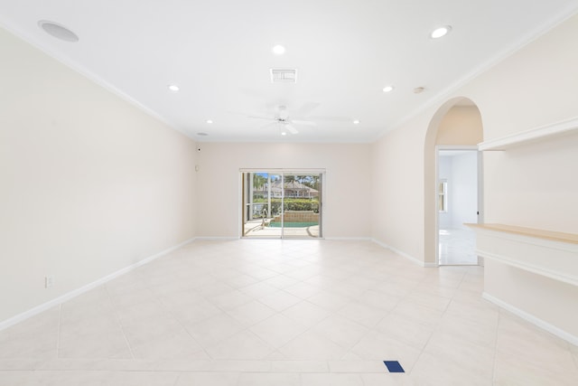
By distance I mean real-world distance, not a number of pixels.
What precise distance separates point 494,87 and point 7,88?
5.06 metres

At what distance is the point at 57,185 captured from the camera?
244cm

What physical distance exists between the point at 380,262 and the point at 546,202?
8.16 feet

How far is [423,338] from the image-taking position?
1.91 meters

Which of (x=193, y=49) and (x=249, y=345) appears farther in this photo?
(x=193, y=49)

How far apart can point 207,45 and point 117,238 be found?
10.0 ft

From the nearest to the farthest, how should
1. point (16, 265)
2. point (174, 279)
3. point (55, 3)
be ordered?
1. point (55, 3)
2. point (16, 265)
3. point (174, 279)

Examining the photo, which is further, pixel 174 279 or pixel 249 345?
pixel 174 279

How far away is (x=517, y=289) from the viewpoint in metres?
2.25

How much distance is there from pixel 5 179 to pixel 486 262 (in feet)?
17.2

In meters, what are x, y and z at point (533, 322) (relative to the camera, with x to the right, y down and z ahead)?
(2.40, 1.27, 2.09)

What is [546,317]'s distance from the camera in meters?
2.00

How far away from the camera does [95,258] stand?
9.59 ft

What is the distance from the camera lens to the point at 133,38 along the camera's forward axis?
2113 millimetres

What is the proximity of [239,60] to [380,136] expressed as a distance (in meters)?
4.22

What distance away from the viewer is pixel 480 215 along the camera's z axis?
396 centimetres

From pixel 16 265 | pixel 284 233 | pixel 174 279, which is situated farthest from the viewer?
pixel 284 233

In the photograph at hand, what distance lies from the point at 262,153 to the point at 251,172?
2.07 ft

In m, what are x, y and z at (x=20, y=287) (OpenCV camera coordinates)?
(-2.67, 0.94, 2.12)

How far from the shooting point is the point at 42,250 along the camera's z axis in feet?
7.55

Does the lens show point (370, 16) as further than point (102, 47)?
No

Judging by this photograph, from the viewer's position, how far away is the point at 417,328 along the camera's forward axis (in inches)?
80.8

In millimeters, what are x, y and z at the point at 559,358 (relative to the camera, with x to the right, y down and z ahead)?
(2108, 1288, 1659)
